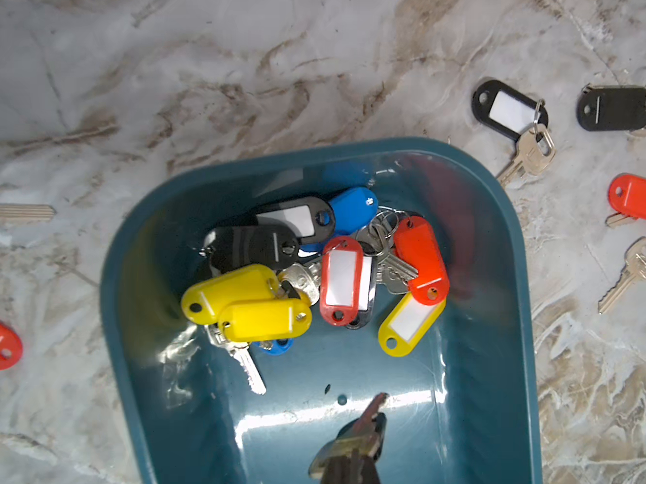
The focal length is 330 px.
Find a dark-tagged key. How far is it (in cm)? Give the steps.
Location: (267, 244)
Opposite edges: (206, 250), (300, 246)
Apparent span = √((300 − 206)² + (250 − 246)²) = 94 px
Physical span ≈ 4.7 cm
Depth = focal length × physical span / apparent span = 330 × 4.7 / 94 = 16.5 cm
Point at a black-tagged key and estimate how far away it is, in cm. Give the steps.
Location: (504, 110)
Opposite edges: (474, 92), (531, 125)
Apparent span = √((531 − 474)² + (125 − 92)²) = 66 px
Physical span ≈ 3.9 cm
Depth = focal length × physical span / apparent span = 330 × 3.9 / 66 = 19.5 cm
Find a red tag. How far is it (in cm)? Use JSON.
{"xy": [413, 237], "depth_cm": 17.6}
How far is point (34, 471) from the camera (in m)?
0.18
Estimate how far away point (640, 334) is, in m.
0.22
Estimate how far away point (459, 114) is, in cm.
18.4
